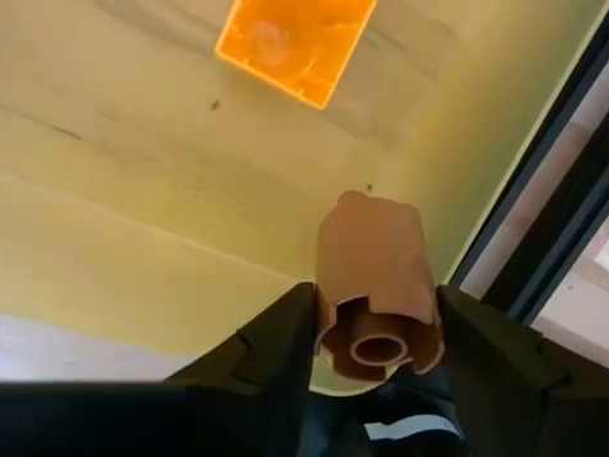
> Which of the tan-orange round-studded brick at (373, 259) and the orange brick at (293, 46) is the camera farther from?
the orange brick
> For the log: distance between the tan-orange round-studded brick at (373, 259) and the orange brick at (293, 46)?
9.9 centimetres
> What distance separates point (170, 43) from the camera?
15.4 centimetres
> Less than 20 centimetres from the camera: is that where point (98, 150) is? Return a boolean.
true
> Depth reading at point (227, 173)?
17.2 centimetres
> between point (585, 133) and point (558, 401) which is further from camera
point (585, 133)
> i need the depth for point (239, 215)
17.9 centimetres
